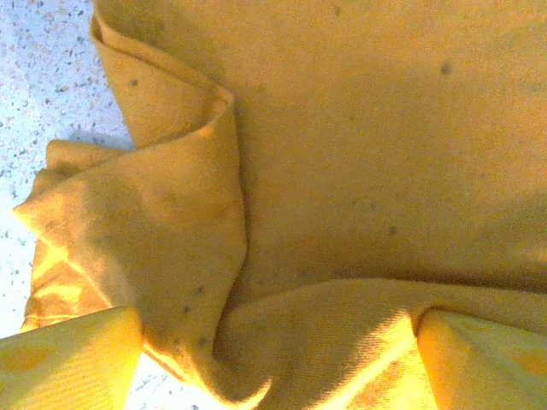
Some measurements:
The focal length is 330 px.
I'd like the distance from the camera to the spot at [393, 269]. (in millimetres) 110 mm
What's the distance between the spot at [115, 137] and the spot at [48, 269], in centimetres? 6.1 cm
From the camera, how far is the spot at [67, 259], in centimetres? 12.2 cm
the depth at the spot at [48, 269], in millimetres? 135 mm
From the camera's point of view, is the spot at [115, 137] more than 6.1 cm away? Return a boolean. True
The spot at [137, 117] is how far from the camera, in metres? 0.123 m
